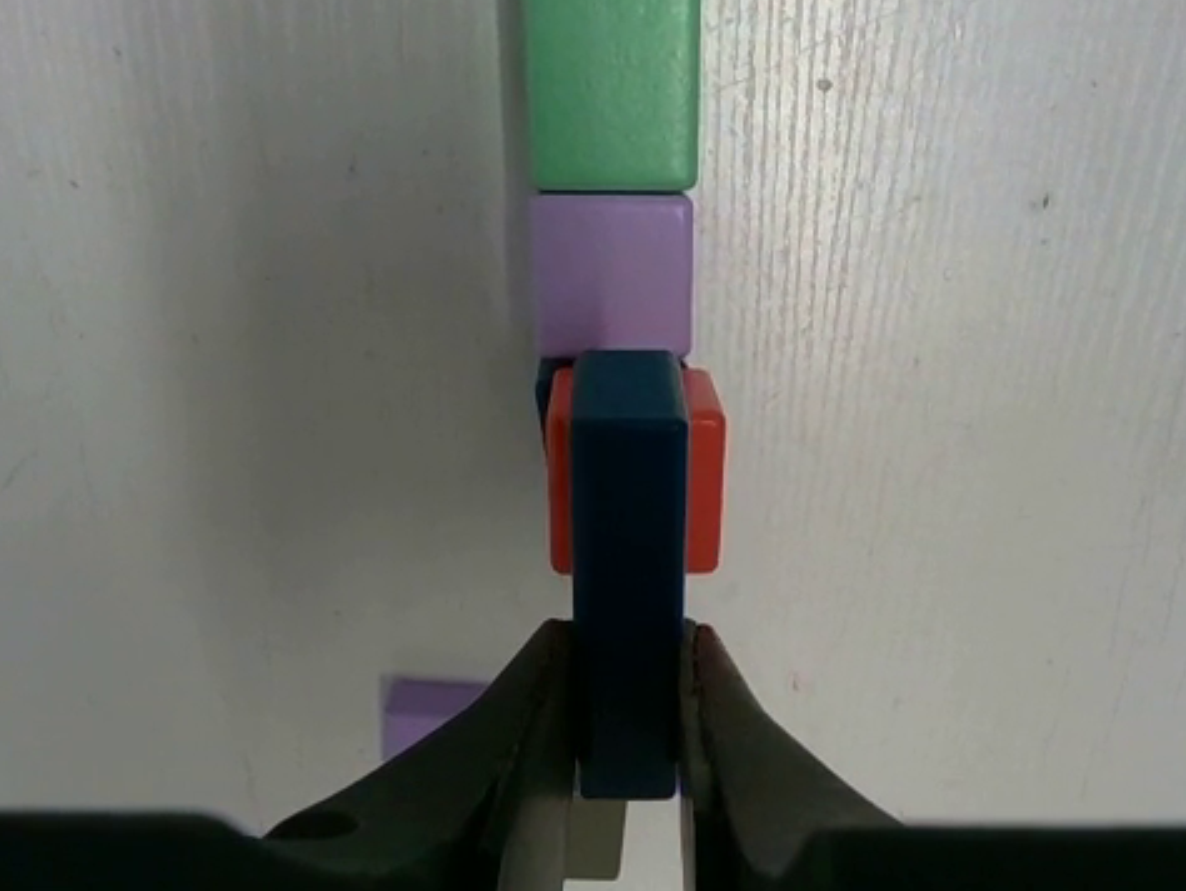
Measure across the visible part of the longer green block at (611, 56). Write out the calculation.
Physical span ≈ 2.8 cm
Edges: (529, 56), (696, 56)
Span in the image = 696 - 529 = 167 px
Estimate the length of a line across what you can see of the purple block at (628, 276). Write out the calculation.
Physical span ≈ 2.9 cm
Edges: (534, 276), (691, 276)
Span in the image = 691 - 534 = 157 px
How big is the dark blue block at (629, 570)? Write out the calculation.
Physical span ≈ 6.5 cm
Edges: (629, 351), (629, 797)
Span in the image = 797 - 351 = 446 px
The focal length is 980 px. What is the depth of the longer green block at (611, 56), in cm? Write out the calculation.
Depth = focal length · physical span / span in the image = 980 · 2.8 / 167 = 16.4 cm
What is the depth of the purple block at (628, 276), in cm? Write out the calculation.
Depth = focal length · physical span / span in the image = 980 · 2.9 / 157 = 18.1 cm
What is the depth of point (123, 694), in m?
0.24
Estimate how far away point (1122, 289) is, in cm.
21.8
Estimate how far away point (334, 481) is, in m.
0.22
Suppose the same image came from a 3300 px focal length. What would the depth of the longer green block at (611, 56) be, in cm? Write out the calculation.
Depth = focal length · physical span / span in the image = 3300 · 2.8 / 167 = 55.3 cm
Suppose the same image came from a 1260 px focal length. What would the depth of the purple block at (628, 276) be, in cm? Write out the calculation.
Depth = focal length · physical span / span in the image = 1260 · 2.9 / 157 = 23.3 cm
